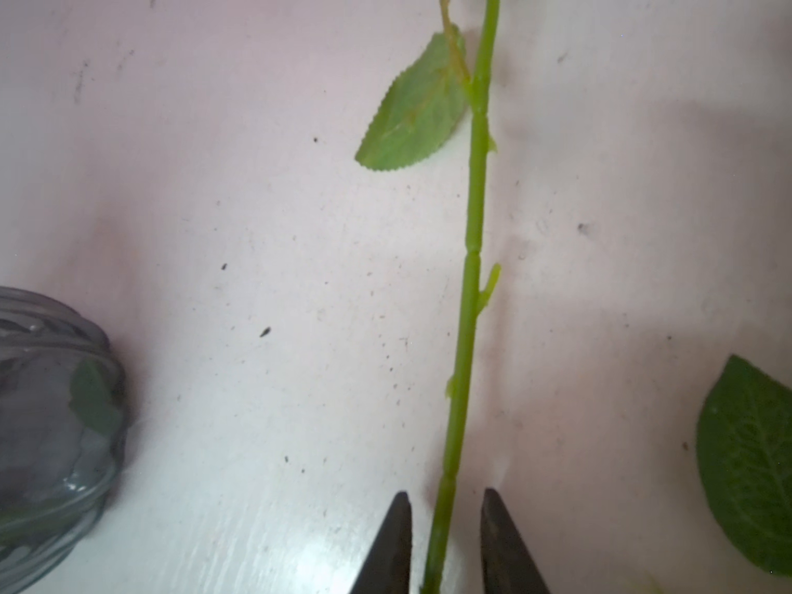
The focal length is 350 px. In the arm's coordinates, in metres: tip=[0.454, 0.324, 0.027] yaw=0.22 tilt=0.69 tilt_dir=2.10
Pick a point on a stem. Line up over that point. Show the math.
Stem: at (482, 70)
Where the gripper would land: (444, 497)
Offset right in the picture ≈ 0.016 m
Offset up in the picture ≈ 0.130 m
Picture right, in the arm's axes = (cos(yaw), sin(yaw)) = (cos(0.22), sin(0.22)) = (0.976, 0.218)
Picture up, in the arm's axes = (-sin(yaw), cos(yaw)) = (-0.218, 0.976)
Move = offset right · picture right + offset up · picture up = 0.016 · (0.976, 0.218) + 0.130 · (-0.218, 0.976) = (-0.013, 0.130) m
Goal = tip + move = (0.454, 0.324) + (-0.013, 0.130) = (0.441, 0.454) m
Length of the move = √((-0.013)² + 0.130²) = 0.131 m
Lined up to begin with (within 0.02 m)? 0.131 ≥ 0.02, so no
